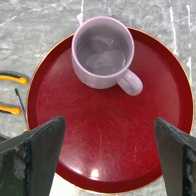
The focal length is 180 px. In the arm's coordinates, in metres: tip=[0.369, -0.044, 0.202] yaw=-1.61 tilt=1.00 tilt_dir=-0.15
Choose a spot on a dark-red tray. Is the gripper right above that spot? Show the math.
Dark-red tray: at (106, 135)
Going straight down, the gripper lands at: (97, 118)
Offset right in the picture ≈ 0.018 m
Offset up in the picture ≈ -0.031 m
Picture right, in the arm's axes = (cos(yaw), sin(yaw)) = (cos(-1.61), sin(-1.61)) = (-0.039, -0.999)
Picture up, in the arm's axes = (-sin(yaw), cos(yaw)) = (0.999, -0.039)
Move = offset right × picture right + offset up × picture up = 0.018 × (-0.039, -0.999) + (-0.031) × (0.999, -0.039) = (-0.032, -0.017) m
Target = tip + move = (0.369, -0.044) + (-0.032, -0.017) = (0.337, -0.061) m
Length of the move = √((-0.032)² + (-0.017)²) = 0.036 m
Lined up (within 0.02 m)? 0.036 ≥ 0.02, so no
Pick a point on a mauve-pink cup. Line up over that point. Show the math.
Mauve-pink cup: at (103, 52)
Going straight down, the gripper lands at: (97, 118)
Offset right in the picture ≈ 0.010 m
Offset up in the picture ≈ 0.123 m
Picture right, in the arm's axes = (cos(yaw), sin(yaw)) = (cos(-1.61), sin(-1.61)) = (-0.039, -0.999)
Picture up, in the arm's axes = (-sin(yaw), cos(yaw)) = (0.999, -0.039)
Move = offset right × picture right + offset up × picture up = 0.010 × (-0.039, -0.999) + 0.123 × (0.999, -0.039) = (0.122, -0.015) m
Target = tip + move = (0.369, -0.044) + (0.122, -0.015) = (0.491, -0.059) m
Length of the move = √(0.122² + (-0.015)²) = 0.123 m
Lined up before the move (within 0.02 m)? 0.123 ≥ 0.02, so no
